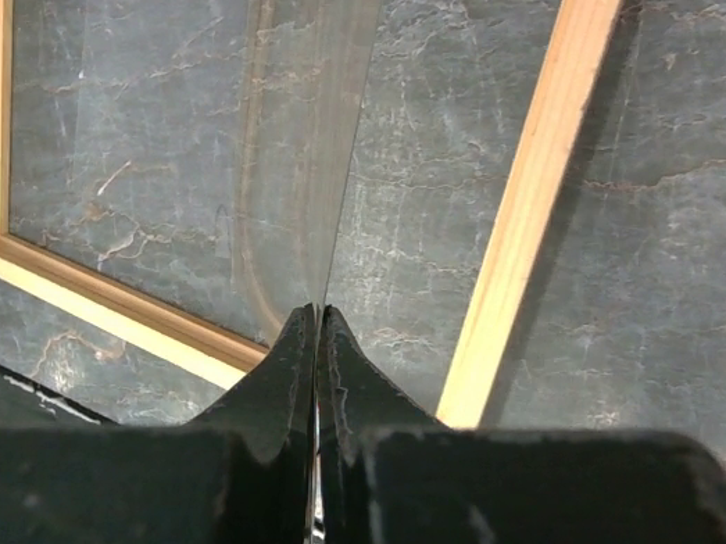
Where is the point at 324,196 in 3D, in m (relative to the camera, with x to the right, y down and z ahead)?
(-0.019, -0.036, 0.281)

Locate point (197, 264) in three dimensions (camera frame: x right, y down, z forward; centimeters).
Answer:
(-9.0, -0.4, 32.0)

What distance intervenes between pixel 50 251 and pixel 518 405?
0.947 feet

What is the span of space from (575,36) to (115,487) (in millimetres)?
223

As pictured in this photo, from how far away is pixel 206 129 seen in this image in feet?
0.97

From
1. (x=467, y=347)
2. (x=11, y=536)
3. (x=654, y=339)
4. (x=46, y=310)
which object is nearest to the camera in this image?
(x=11, y=536)

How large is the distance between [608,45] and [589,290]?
9.3cm

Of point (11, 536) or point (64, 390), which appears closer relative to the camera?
point (11, 536)

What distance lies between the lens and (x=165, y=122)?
1.001 ft

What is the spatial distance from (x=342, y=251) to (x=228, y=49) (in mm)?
111

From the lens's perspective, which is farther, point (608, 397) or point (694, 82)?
point (608, 397)

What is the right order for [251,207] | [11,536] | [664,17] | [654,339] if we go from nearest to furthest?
[11,536] → [664,17] → [654,339] → [251,207]

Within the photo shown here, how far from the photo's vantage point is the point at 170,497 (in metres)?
0.03

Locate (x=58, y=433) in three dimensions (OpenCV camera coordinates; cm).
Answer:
(-1.7, 0.9, 3.3)

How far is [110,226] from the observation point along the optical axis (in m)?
0.34

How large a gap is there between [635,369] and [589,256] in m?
0.05

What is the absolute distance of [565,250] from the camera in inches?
9.68

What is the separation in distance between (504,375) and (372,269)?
0.245ft

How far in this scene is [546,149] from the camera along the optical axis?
0.747 feet

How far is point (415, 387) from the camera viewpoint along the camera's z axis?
28.8 cm

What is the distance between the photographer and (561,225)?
0.800ft

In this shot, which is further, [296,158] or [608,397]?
[296,158]

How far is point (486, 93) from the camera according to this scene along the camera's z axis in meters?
0.24
